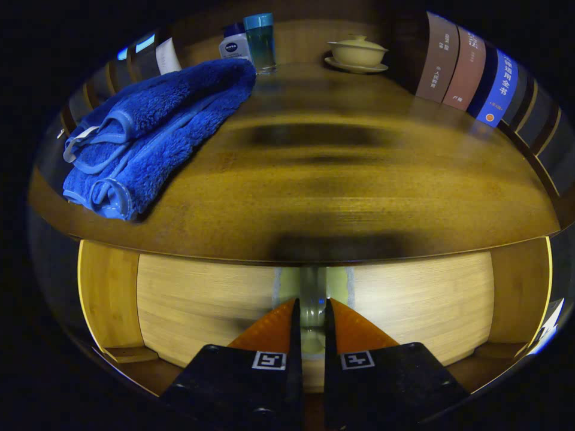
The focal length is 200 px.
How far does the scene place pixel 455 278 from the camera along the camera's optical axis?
0.281 ft

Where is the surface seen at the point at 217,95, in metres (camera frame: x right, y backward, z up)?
(-0.062, -0.124, 0.112)

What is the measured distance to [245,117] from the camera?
13.7 centimetres

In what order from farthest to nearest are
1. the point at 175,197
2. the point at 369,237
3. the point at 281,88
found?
the point at 281,88 > the point at 175,197 > the point at 369,237

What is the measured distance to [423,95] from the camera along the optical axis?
132mm

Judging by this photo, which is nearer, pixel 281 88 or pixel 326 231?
pixel 326 231

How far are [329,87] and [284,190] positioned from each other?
0.155 metres

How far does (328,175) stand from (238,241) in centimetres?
6.0

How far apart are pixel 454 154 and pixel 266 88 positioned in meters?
0.194

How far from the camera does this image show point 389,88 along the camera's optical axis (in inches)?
5.97

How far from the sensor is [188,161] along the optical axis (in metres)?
0.121

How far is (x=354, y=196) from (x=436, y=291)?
0.087 m

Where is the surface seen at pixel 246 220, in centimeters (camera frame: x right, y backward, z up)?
(-2.0, -9.5, -0.3)

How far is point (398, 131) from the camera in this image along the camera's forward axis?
0.365ft

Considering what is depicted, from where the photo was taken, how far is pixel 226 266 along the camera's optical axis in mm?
110

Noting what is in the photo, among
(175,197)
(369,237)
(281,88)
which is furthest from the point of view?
(281,88)

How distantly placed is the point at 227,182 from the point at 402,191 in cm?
9.6

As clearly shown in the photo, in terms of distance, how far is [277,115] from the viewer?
0.133 metres

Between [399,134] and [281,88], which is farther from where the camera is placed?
[281,88]

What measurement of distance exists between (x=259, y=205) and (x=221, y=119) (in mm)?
97

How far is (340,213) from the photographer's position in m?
0.091

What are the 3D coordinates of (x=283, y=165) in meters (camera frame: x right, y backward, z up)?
(-0.003, -0.106, 0.032)

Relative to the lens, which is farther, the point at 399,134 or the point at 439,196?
the point at 399,134
